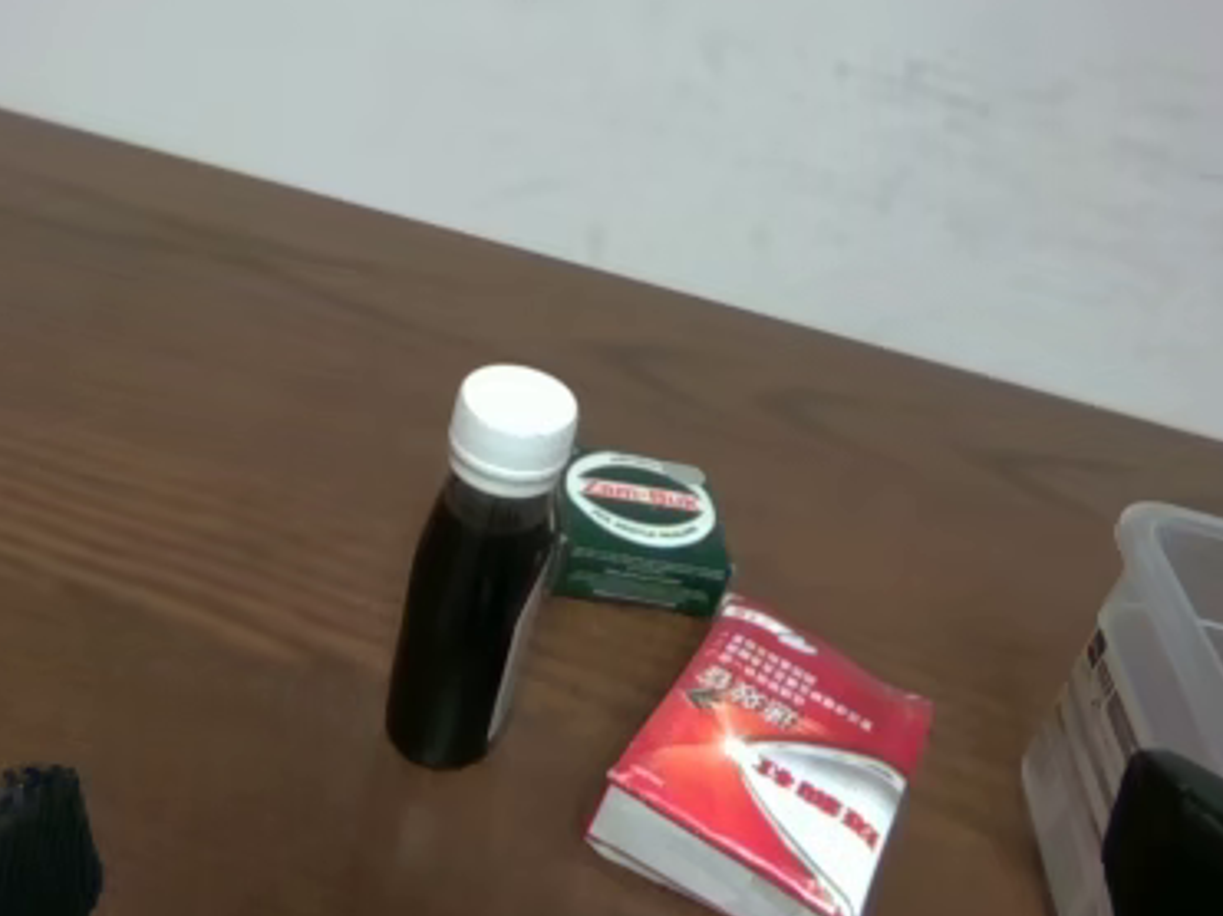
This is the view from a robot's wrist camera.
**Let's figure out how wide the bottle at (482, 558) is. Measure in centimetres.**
3.6

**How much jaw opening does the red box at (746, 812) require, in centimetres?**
6.7

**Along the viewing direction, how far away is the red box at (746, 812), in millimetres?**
268

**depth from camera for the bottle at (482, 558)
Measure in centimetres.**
26.4

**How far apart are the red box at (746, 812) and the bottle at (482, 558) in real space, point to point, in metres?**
0.092

